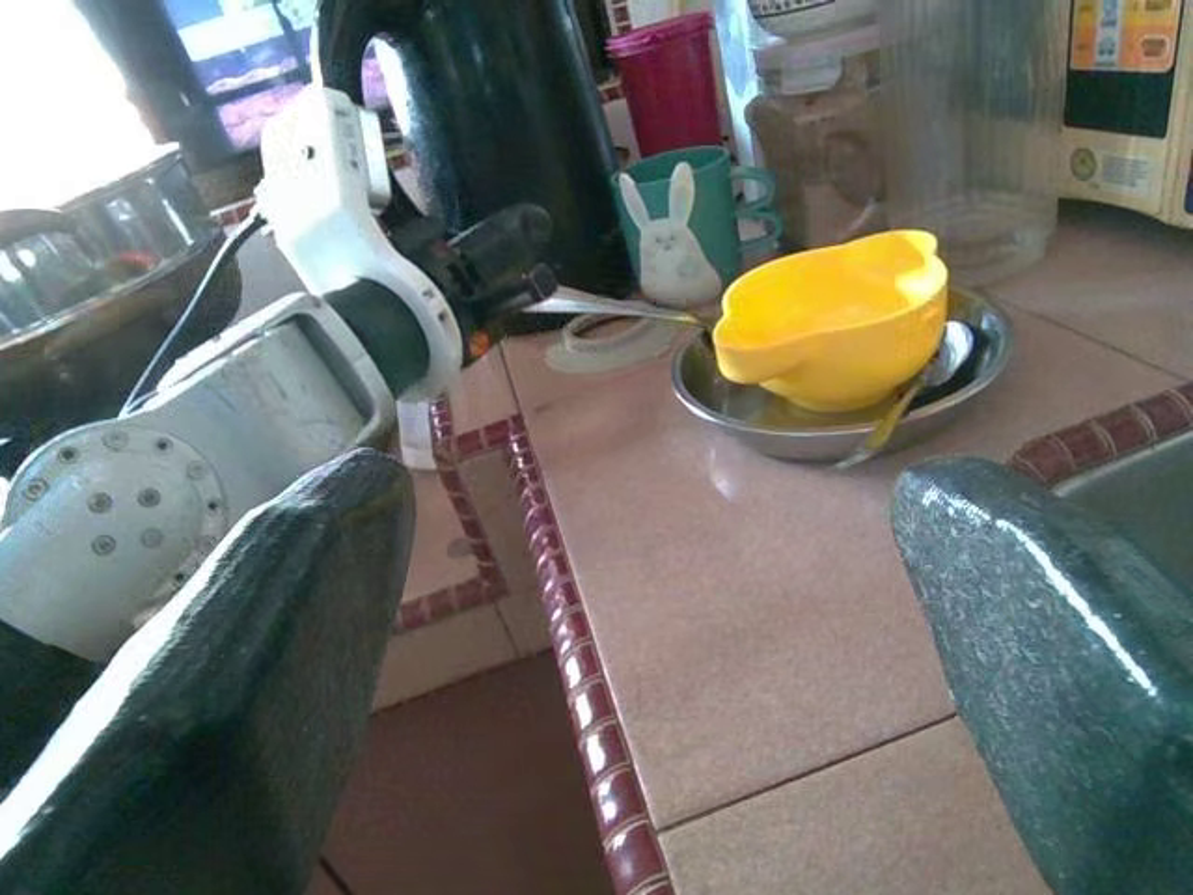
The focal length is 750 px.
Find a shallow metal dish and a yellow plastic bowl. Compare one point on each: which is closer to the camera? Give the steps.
Shallow metal dish: at (780, 429), depth ≈ 33.2 cm
Yellow plastic bowl: at (877, 297), depth ≈ 37.8 cm
Depths: 33.2 < 37.8
Closer to the camera: shallow metal dish
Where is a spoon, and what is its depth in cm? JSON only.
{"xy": [955, 349], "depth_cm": 35.0}
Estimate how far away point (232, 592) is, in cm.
6.5
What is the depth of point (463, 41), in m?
0.480
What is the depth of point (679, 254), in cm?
50.6
